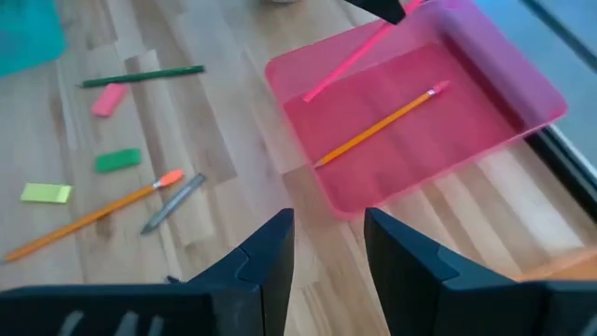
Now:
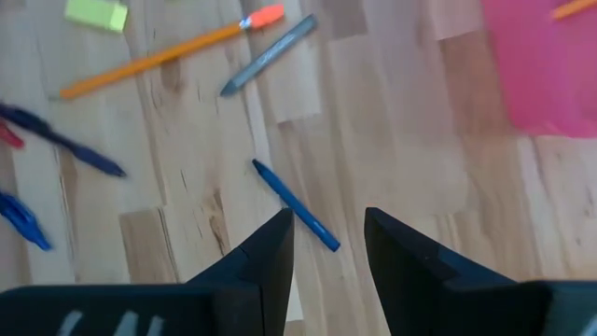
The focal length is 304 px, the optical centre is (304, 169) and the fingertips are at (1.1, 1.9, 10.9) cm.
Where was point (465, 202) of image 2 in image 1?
[317, 273]
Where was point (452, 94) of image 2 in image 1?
[296, 204]
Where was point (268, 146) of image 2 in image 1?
[178, 264]
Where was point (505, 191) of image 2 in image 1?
[341, 261]
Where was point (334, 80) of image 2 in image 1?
[220, 210]
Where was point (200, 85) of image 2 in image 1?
[126, 230]
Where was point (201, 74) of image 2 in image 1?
[127, 222]
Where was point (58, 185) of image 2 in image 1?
out of view
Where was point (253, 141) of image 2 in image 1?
[167, 262]
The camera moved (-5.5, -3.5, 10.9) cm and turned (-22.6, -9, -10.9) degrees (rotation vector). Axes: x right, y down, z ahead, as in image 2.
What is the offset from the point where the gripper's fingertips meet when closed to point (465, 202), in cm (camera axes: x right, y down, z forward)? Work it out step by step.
Match in image 1: (317, 273)
Lens distortion: small
Without the rotation = (317, 273) rotated by (22.6, 9, 10.9) degrees = (356, 155)
Shift in x = 356 − 465 = -109 px
Pixels from centre = 356 − 304 = 52 px
Depth = (focal length × move right − pixels from centre × move ahead) ÷ shift = (304 × (-5.5) − 52 × 10.9) ÷ (-109) = (-1672 − 566.8) ÷ (-109) = -2238.8 ÷ (-109) = 20.5 cm
Right of the camera = (x − centre x) × depth ÷ focal length = (465 − 304) × 20.5 ÷ 304 = 10.9 cm
Down from the camera = (y − centre y) × depth ÷ focal length = (202 − 169) × 20.5 ÷ 304 = 2.2 cm
Offset = (right, down, depth) − fingertips = (10.9, 2.2, 20.5) − (1.1, 1.9, 10.9) = (9.8, 0.3, 9.6) cm
Is that point where the fingertips would close? no
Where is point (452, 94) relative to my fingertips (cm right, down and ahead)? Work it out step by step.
Match in image 1: (296, 204)
Lens distortion: small
Without the rotation = (296, 204) rotated by (22.6, 9, 10.9) degrees = (350, 84)
Shift in x = 350 − 452 = -102 px
Pixels from centre = 350 − 304 = 46 px
Depth = (focal length × move right − pixels from centre × move ahead) ÷ shift = (304 × (-5.5) − 46 × 10.9) ÷ (-102) = (-1672 − 501.4) ÷ (-102) = -2173.4 ÷ (-102) = 21.3 cm
Right of the camera = (x − centre x) × depth ÷ focal length = (452 − 304) × 21.3 ÷ 304 = 10.4 cm
Down from the camera = (y − centre y) × depth ÷ focal length = (94 − 169) × 21.3 ÷ 304 = -5.3 cm
Offset = (right, down, depth) − fingertips = (10.4, -5.3, 21.3) − (1.1, 1.9, 10.9) = (9.3, -7.2, 10.4) cm
Is that point where the fingertips would close? no
